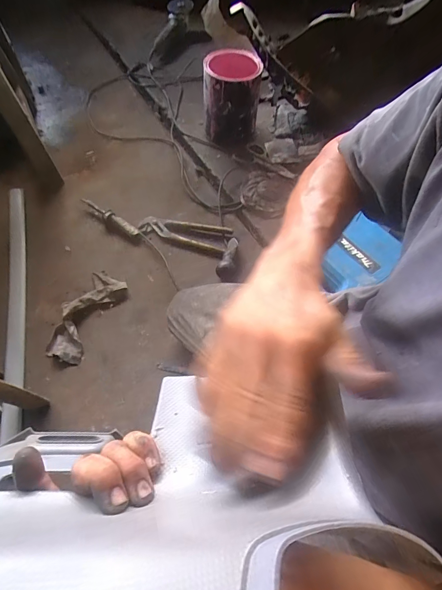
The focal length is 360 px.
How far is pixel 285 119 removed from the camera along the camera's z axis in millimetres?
1088

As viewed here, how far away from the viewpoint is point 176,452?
0.872 ft

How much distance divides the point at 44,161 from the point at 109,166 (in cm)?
16.9

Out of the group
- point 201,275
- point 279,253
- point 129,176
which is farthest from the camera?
point 129,176

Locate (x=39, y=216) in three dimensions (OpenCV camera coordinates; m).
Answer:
(-0.473, -0.204, 0.937)

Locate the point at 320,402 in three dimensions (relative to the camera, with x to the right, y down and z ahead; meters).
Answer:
(0.064, 0.069, 0.229)

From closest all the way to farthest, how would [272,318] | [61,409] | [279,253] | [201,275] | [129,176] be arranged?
[272,318] < [279,253] < [61,409] < [201,275] < [129,176]

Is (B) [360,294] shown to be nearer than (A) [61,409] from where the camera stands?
Yes

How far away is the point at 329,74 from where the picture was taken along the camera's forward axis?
3.437 ft

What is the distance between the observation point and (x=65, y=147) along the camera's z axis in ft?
3.575

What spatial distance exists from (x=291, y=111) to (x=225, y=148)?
23.8 centimetres

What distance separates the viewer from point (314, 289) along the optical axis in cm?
27.3

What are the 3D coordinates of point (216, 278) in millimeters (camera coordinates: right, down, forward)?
(-10, -38, 840)

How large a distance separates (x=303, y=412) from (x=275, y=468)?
0.037 meters

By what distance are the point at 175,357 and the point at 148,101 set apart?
0.935 metres

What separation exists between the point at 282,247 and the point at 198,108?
1.024 meters

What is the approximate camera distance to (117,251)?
0.889 meters

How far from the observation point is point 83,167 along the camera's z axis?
1036 millimetres

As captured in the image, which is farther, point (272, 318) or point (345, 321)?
point (345, 321)

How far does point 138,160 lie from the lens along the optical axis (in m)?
1.062

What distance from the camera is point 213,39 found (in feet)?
4.204

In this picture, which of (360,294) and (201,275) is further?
(201,275)

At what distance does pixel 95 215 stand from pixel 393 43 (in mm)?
949
